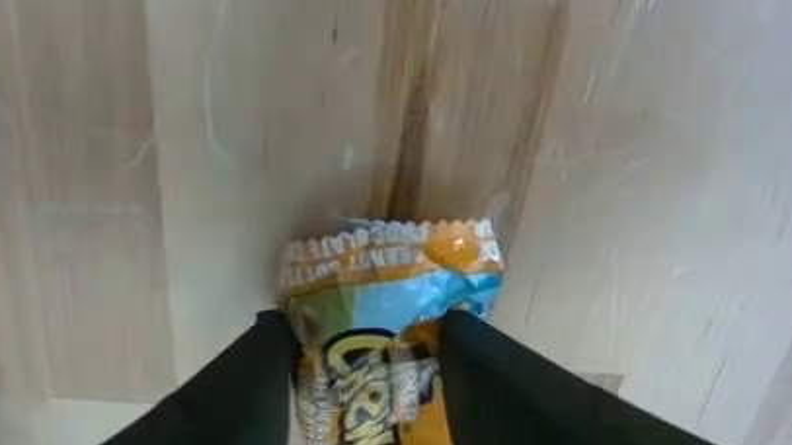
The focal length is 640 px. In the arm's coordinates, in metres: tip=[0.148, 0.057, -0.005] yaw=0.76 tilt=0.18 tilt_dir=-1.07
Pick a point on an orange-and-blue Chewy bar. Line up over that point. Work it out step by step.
Orange-and-blue Chewy bar: pixel (383, 393)
Where the gripper would land: (380, 346)
Error right in the picture ~ -0.001 m
Error up in the picture ~ 0.001 m
Picture right, in the arm's axes = (cos(yaw), sin(yaw)) = (cos(0.76), sin(0.76)) = (0.725, 0.689)
Picture up, in the arm's axes = (-sin(yaw), cos(yaw)) = (-0.689, 0.725)
Move = error right * picture right + error up * picture up = -0.001 * (0.725, 0.689) + 0.001 * (-0.689, 0.725) = (-0.001, 0.000) m
Goal = tip + move = (0.148, 0.057) + (-0.001, 0.000) = (0.147, 0.057) m
Distance to move = sqrt((-0.001)**2 + 0.000**2) = 0.001 m
Lined up already (within 0.02 m)? 0.001 < 0.02, so yes
